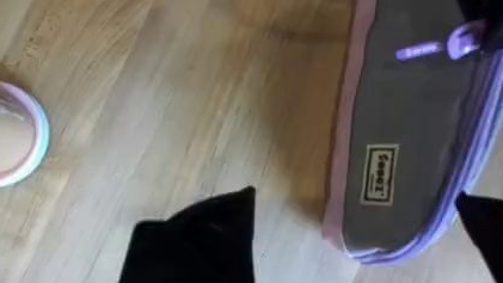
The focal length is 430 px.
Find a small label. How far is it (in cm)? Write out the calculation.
Pixel: (381, 153)
Edges: (376, 205), (383, 144)
Apparent size = sqrt((383 - 376)^2 + (205 - 144)^2) = 61 px
True size ≈ 3.9 cm
Distance = focal length * true size / apparent size = 430 * 3.9 / 61 = 27.5 cm
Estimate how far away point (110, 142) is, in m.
0.337
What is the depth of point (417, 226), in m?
0.246
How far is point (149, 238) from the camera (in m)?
0.134
